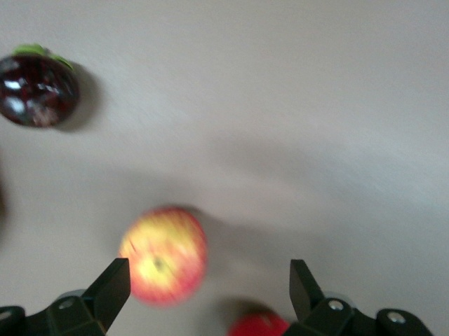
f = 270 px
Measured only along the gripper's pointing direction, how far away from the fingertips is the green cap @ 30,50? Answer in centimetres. 6.3 centimetres
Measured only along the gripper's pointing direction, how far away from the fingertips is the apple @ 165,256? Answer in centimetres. 4.0 centimetres
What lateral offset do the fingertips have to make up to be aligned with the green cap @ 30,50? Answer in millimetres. Left 146 millimetres
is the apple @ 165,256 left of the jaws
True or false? True
